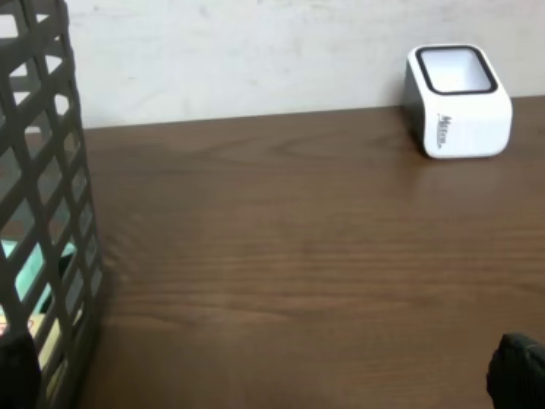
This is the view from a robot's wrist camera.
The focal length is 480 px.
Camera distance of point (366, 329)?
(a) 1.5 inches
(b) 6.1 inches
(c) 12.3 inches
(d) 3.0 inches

c

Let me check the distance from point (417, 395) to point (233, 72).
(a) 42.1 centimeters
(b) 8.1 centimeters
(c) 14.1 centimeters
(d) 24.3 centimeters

a

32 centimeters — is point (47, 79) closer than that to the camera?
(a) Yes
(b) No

a

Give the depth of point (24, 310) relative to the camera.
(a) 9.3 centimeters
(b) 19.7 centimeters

b

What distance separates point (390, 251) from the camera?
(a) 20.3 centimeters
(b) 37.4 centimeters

b

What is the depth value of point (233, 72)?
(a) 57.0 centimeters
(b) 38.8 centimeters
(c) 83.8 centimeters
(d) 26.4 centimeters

a

